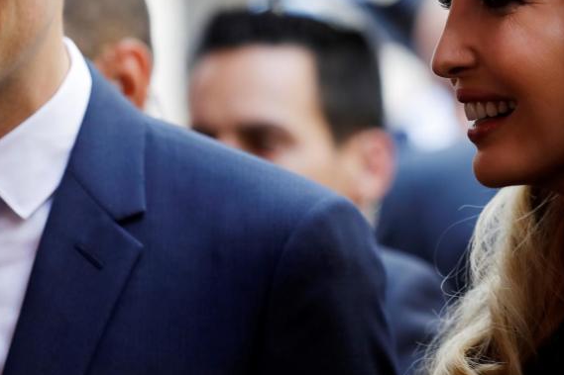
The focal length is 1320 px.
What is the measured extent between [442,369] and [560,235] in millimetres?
291

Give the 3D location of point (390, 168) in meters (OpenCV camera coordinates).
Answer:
(0.31, -0.05, 3.76)

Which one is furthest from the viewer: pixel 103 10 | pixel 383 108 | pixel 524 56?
pixel 383 108

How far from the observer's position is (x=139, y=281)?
81.7 inches

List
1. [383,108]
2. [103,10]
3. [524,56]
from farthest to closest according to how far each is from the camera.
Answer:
[383,108]
[103,10]
[524,56]

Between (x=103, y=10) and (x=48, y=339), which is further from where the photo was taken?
(x=103, y=10)

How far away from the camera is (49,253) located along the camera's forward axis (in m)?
2.04

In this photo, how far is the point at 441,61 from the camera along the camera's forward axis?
1967 millimetres

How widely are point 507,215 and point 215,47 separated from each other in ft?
5.31

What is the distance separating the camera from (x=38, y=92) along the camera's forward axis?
2170mm

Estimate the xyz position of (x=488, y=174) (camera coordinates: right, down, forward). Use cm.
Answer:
(30, -2, 193)

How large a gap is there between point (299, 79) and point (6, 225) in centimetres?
160

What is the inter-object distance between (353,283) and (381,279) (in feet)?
0.37

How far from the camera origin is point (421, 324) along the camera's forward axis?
9.81 feet

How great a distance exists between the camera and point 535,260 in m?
2.18

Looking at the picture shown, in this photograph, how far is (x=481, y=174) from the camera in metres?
1.93

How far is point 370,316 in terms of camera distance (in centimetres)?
211

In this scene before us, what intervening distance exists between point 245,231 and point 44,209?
33 centimetres

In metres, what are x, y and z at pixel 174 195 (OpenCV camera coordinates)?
(-0.18, 0.01, 2.17)

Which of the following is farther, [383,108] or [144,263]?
[383,108]

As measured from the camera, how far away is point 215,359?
2.03m

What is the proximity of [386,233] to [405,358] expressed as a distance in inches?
39.5
